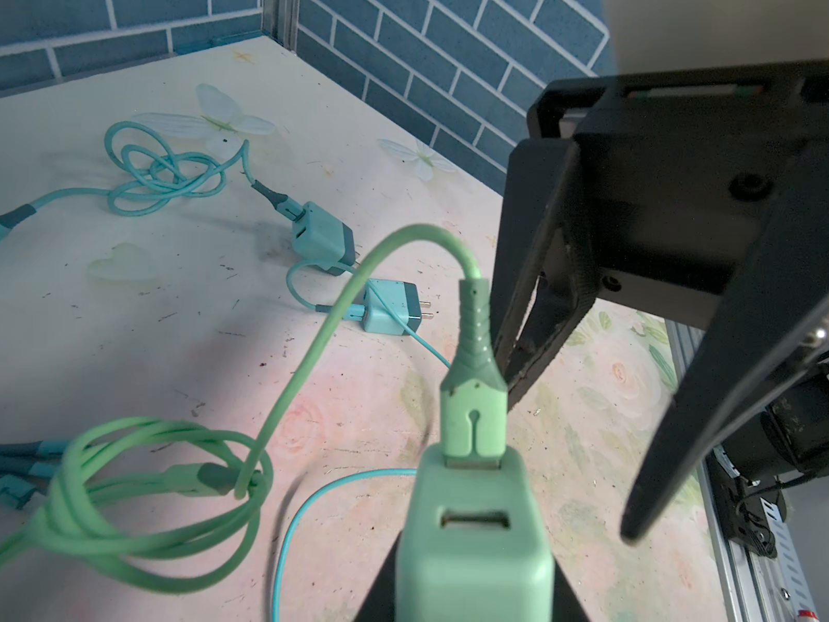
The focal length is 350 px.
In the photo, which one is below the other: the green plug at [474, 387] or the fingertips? the fingertips
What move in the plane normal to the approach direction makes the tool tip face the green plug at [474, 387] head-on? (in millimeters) right 2mm, up 47mm
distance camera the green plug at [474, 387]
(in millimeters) about 71mm
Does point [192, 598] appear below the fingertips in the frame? yes
